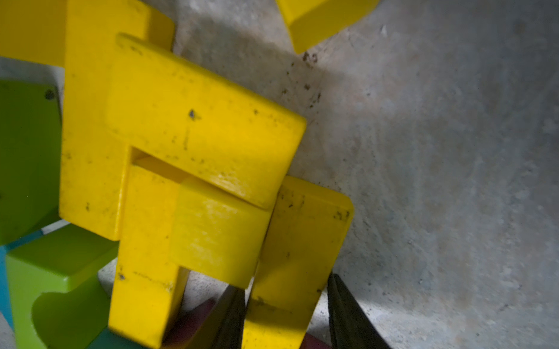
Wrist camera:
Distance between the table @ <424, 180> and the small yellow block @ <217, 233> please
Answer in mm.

88

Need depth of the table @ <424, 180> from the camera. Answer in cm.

8.6

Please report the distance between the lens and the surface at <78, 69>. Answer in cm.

7.5

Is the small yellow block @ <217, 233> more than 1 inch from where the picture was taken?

yes

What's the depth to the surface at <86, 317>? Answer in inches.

4.2

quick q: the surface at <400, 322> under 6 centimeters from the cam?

no

